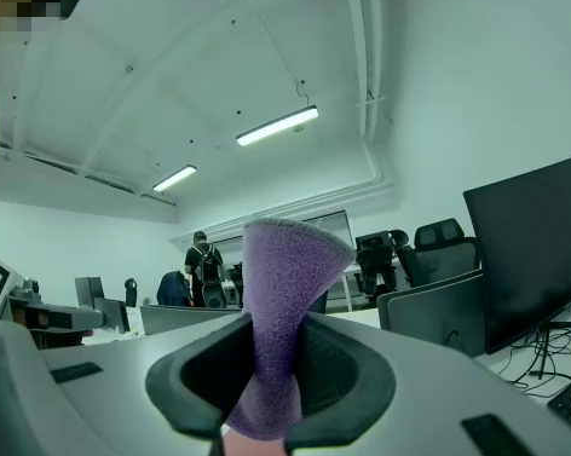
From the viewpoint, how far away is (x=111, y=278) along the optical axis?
268.3 cm

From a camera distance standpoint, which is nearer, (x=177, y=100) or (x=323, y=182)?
(x=177, y=100)

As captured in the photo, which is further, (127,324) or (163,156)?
(163,156)

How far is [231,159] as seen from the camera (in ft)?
11.75

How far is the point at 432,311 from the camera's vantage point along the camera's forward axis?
379 millimetres

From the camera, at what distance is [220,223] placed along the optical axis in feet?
12.30

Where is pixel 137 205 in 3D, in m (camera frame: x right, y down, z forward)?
(-3.586, -0.540, 3.649)

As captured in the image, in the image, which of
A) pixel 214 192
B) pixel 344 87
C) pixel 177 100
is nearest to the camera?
pixel 177 100

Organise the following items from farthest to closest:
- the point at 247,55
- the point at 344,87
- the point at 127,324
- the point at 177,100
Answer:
the point at 344,87 > the point at 177,100 > the point at 247,55 > the point at 127,324

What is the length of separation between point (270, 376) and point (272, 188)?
3.55 metres

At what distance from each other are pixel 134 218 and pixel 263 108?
3.73 meters

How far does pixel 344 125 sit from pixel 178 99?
9.223ft

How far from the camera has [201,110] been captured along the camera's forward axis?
7.568 ft

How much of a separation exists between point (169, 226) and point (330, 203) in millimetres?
4112

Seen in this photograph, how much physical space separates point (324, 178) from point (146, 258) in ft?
13.79

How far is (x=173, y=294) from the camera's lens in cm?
168.2

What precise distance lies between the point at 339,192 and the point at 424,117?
1.70 meters

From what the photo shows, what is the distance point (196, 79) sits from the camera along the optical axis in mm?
1785

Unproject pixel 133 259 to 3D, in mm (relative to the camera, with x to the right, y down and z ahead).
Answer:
(-3294, 714, 3243)

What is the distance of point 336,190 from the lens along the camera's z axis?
2919 mm

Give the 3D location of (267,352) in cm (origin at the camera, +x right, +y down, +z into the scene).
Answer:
(-0.9, 6.6, 8.6)

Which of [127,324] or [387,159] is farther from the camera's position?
[387,159]

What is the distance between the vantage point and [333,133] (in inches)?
123.27
